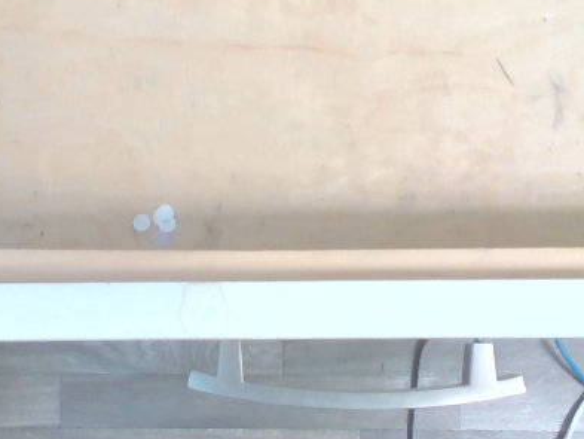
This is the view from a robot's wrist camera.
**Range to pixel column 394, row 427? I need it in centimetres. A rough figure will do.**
about 111 cm

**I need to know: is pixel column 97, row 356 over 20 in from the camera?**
yes

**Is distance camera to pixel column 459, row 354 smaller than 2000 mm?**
yes

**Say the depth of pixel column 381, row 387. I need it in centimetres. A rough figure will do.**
about 110 cm

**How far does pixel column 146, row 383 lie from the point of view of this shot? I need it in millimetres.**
about 1098 mm

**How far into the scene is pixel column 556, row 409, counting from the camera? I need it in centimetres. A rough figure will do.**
about 113 cm

